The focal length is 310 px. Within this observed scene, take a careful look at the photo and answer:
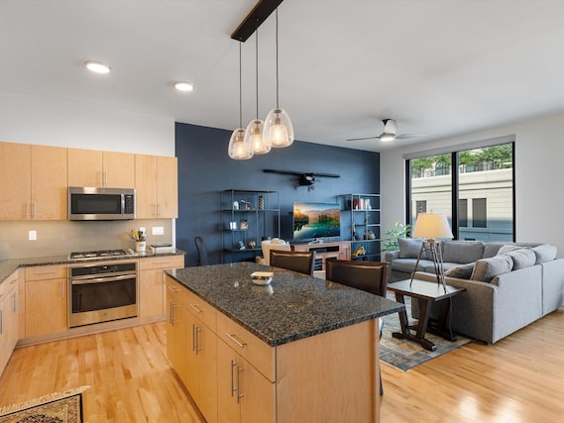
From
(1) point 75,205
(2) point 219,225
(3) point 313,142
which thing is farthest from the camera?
(3) point 313,142

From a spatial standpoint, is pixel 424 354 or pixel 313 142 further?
pixel 313 142

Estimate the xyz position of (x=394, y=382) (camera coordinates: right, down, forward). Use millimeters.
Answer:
(911, 1390, 2581)

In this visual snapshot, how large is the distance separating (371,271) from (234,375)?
120 cm

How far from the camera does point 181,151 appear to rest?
465 centimetres

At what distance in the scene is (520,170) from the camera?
5177 millimetres

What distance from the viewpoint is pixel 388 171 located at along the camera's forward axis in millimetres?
7214

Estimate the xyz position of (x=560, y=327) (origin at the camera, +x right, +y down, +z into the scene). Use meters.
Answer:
(3.26, 1.36, 3.83)

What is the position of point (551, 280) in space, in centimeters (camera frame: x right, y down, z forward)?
(348, 90, 422)

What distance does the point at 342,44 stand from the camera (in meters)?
2.58

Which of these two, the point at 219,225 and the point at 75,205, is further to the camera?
the point at 219,225

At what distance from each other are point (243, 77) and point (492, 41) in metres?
2.17

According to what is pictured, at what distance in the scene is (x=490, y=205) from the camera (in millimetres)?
5710

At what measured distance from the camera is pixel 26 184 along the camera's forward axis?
3.30 m

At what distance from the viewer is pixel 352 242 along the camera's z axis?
6.24 metres

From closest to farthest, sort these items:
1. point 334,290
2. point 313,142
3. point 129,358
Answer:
point 334,290, point 129,358, point 313,142

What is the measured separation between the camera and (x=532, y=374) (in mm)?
2724

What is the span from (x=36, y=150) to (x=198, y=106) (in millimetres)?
1890

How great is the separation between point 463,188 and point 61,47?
21.0 feet

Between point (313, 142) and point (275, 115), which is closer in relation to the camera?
point (275, 115)

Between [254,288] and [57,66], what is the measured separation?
2.75 metres

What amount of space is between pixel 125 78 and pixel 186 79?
24.1 inches

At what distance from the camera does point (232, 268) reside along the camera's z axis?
275 centimetres
